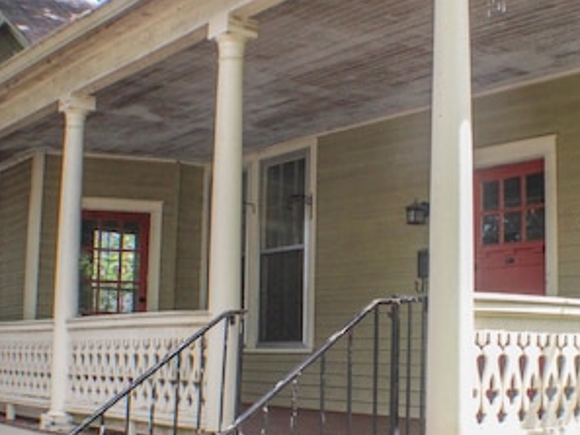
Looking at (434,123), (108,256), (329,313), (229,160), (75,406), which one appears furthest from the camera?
(108,256)

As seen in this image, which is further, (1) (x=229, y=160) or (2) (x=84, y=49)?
(2) (x=84, y=49)

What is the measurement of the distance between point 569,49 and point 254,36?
2496mm

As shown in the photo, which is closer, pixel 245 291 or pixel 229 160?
pixel 229 160

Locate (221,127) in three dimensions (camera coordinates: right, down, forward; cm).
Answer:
(-41, -54, 567)

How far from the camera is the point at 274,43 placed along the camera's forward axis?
22.4ft

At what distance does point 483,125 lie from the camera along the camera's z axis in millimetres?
7903

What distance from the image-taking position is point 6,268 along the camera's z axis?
40.1 feet

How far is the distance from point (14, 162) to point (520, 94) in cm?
703

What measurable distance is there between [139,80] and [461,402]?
16.0 feet

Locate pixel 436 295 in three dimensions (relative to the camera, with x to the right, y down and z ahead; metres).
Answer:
(0.66, 0.35, 4.11)

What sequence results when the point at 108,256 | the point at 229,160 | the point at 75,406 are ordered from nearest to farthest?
1. the point at 229,160
2. the point at 75,406
3. the point at 108,256

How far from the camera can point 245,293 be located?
34.0ft

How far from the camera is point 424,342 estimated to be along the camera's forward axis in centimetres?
433

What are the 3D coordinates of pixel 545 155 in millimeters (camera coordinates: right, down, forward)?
(2086, -511, 7427)

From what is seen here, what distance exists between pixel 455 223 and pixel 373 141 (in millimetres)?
4967

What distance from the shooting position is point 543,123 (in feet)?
24.5

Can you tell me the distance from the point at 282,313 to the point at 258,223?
1.07m

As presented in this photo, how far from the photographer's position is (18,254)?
11959 millimetres

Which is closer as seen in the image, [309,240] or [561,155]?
[561,155]

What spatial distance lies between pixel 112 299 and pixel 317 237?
2.97m

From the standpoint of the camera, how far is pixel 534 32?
21.1 ft

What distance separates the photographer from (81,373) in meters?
7.19
